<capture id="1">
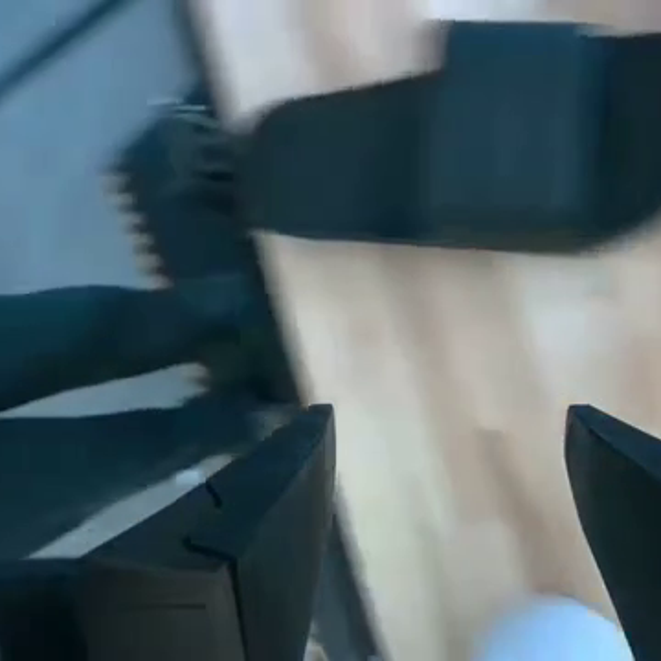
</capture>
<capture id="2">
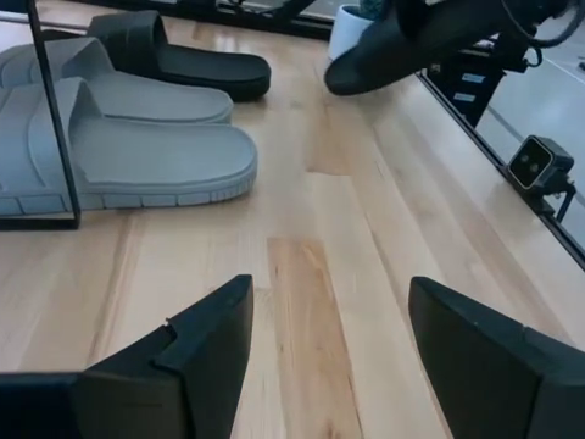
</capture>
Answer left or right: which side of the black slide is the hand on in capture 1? left
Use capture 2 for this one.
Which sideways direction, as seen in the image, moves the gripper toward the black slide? left
